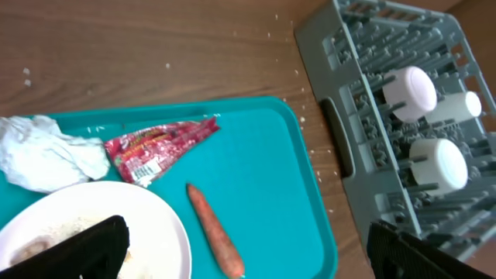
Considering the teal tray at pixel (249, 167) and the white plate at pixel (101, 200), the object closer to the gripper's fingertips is the white plate.
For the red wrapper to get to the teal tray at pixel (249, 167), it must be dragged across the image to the right.
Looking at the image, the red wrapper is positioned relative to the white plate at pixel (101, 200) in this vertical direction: up.
